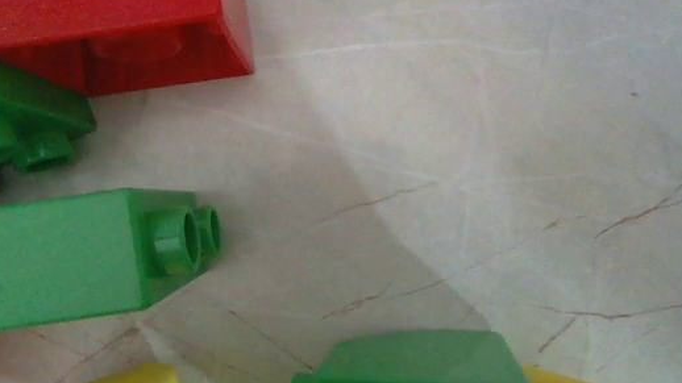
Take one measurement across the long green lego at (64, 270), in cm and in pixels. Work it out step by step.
Actual size ~ 1.5 cm
Edges: (53, 199), (72, 320)
Size in the image = sqrt((72 - 53)**2 + (320 - 199)**2) = 122 px
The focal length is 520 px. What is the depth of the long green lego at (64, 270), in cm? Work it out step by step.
Depth = focal length * actual size / size in the image = 520 * 1.5 / 122 = 6.4 cm
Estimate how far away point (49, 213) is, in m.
0.064
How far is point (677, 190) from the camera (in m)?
0.095
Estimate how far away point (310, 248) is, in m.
0.095
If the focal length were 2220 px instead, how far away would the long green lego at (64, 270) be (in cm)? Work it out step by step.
Depth = focal length * actual size / size in the image = 2220 * 1.5 / 122 = 27.3 cm
